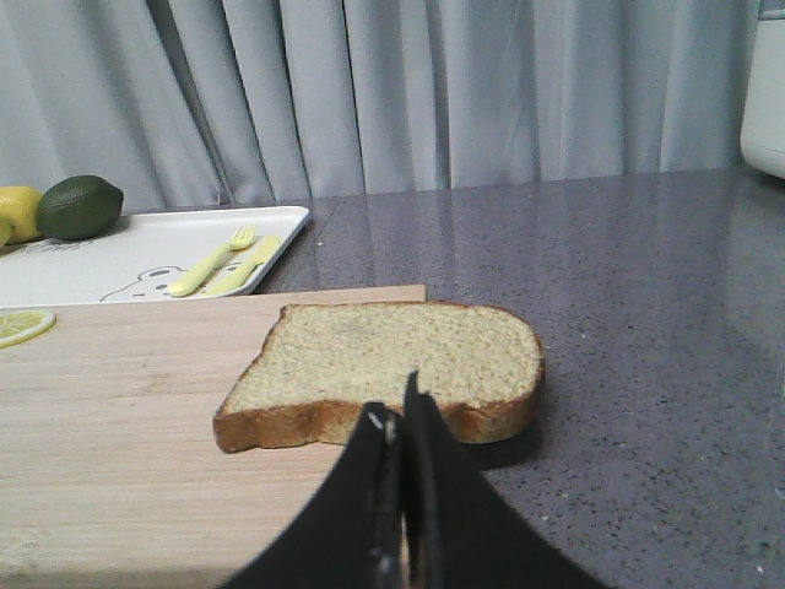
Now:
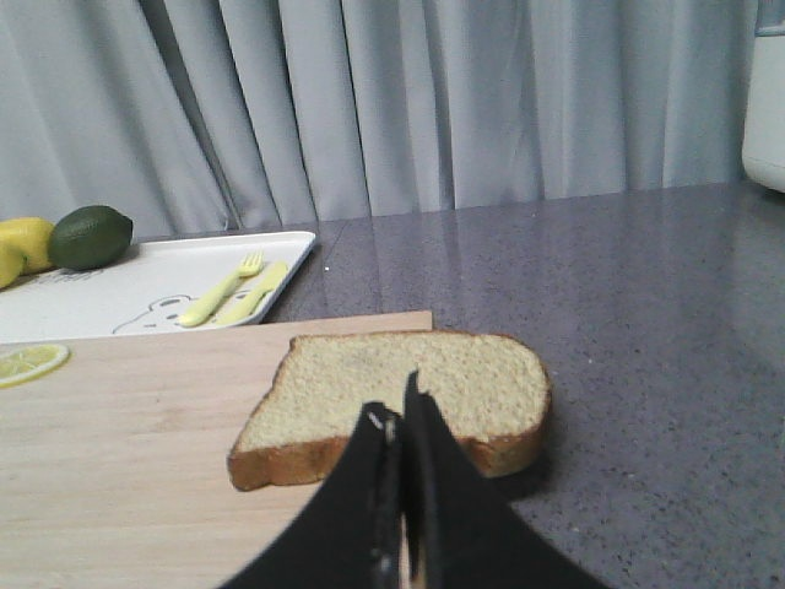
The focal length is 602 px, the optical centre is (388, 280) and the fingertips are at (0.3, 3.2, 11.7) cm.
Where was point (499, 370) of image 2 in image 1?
[492, 340]
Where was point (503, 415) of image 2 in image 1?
[495, 383]
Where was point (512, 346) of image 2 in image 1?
[505, 318]
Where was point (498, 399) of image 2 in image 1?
[490, 367]
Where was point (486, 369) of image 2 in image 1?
[479, 339]
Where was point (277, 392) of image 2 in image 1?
[266, 357]
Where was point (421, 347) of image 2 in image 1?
[413, 318]
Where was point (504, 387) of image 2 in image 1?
[497, 356]
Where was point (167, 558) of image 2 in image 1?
[148, 516]
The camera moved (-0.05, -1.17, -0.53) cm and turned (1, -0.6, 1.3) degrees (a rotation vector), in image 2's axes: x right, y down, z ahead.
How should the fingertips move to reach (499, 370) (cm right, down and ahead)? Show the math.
In image 1: (492, 340)
Lens distortion: small
With the camera's turn undone = (492, 340) rotated by (-1, 0.6, -1.3) degrees = (500, 348)
Parallax in y = 348 - 370 = -22 px
Pixels from centre = 348 - 280 = 68 px
Depth = (focal length * move down - pixels from centre * move ahead) / parallax = (602 * (-1.17) - 68 * (-0.53)) / (-22) = (-704.34 - (-36.04)) / (-22) = -668.3 / (-22) = 30.4 cm
Right of the camera = (x - centre x) * depth / focal length = (499 - 388) * 30.4 / 602 = 5.6 cm
Down from the camera = (y - centre y) * depth / focal length = (370 - 280) * 30.4 / 602 = 4.5 cm
Offset = (right, down, depth) - fingertips = (5.6, 4.5, 30.4) - (0.3, 3.2, 11.7) = (5.3, 1.3, 18.7) cm
Would the fingertips close on that exact spot? no
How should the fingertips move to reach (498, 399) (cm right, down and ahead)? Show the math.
In image 1: (490, 367)
Lens distortion: small
With the camera's turn undone = (490, 367) rotated by (-1, 0.6, -1.3) degrees = (499, 376)
Parallax in y = 376 - 399 = -23 px
Pixels from centre = 376 - 280 = 96 px
Depth = (focal length * move down - pixels from centre * move ahead) / parallax = (602 * (-1.17) - 96 * (-0.53)) / (-23) = (-704.34 - (-50.88)) / (-23) = -653.46 / (-23) = 28.4 cm
Right of the camera = (x - centre x) * depth / focal length = (498 - 388) * 28.4 / 602 = 5.2 cm
Down from the camera = (y - centre y) * depth / focal length = (399 - 280) * 28.4 / 602 = 5.6 cm
Offset = (right, down, depth) - fingertips = (5.2, 5.6, 28.4) - (0.3, 3.2, 11.7) = (4.9, 2.4, 16.7) cm
Would the fingertips close on that exact spot? no
